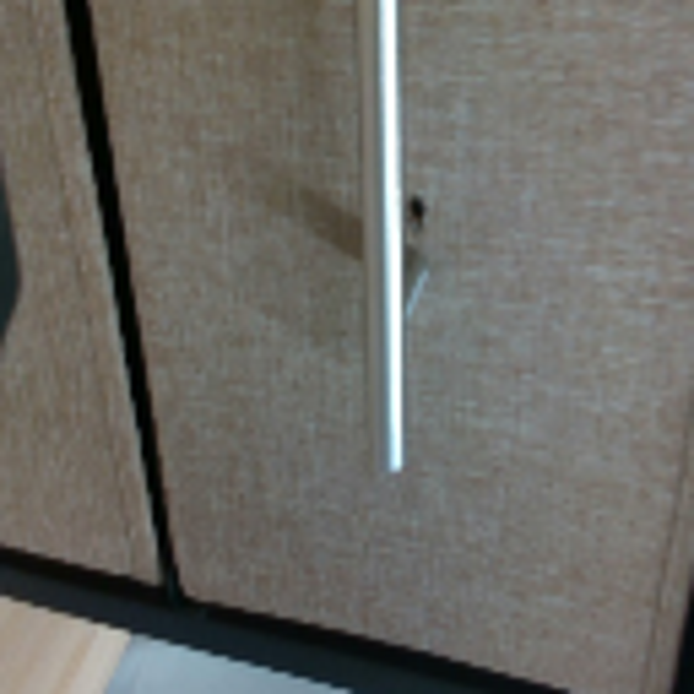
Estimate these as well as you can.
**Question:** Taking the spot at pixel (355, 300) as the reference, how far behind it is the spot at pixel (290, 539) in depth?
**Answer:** 2 inches more distance.

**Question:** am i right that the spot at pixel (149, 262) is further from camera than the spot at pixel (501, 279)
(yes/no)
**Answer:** yes

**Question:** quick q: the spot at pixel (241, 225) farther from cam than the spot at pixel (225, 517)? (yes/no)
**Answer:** no

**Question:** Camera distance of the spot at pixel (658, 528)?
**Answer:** Its depth is about 8 inches.

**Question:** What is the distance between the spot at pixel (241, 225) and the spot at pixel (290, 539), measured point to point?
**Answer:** Estimated: 4 inches.

